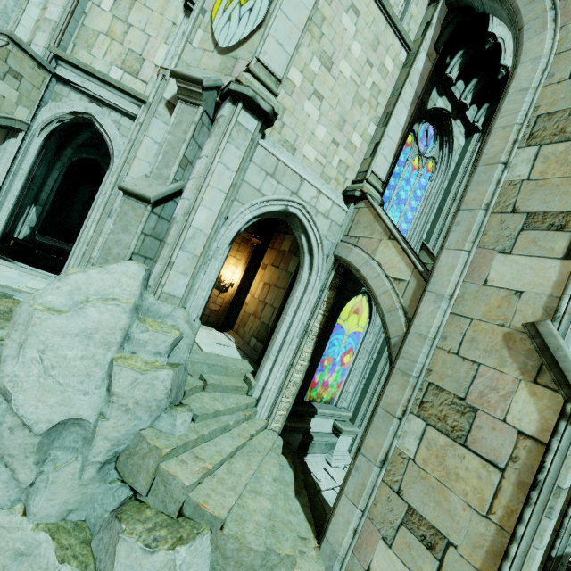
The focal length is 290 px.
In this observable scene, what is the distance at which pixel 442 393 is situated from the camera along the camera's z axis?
16.3ft

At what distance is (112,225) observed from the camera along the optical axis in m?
5.80

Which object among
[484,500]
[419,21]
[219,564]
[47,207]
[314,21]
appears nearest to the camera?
[484,500]

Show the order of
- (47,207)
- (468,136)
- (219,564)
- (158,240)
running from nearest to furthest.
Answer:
(219,564) < (158,240) < (468,136) < (47,207)

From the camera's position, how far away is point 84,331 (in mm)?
4711

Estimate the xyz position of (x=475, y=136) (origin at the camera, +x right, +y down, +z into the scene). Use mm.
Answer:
(7305, -5723, 11000)

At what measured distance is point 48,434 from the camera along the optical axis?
4504 millimetres

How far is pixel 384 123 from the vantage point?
8.56m

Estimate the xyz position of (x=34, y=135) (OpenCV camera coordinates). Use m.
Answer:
(-8.47, -5.07, 9.62)

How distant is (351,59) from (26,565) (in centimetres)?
1263

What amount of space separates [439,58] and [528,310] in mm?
9097

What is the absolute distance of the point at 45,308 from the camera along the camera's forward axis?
4602mm

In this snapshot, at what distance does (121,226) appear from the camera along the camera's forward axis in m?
5.79

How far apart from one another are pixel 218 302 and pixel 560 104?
38.9 feet

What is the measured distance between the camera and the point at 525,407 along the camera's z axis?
4109mm

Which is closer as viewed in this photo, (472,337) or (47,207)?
(472,337)

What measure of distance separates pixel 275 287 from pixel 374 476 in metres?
7.25

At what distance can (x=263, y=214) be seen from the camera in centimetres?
715

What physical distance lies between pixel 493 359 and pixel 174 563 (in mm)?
5718

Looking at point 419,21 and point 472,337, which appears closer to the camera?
point 472,337

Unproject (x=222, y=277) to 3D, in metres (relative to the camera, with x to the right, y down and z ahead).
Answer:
(-2.82, -0.38, 12.79)

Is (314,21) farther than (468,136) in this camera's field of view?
No

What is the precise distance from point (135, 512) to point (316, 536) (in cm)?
381
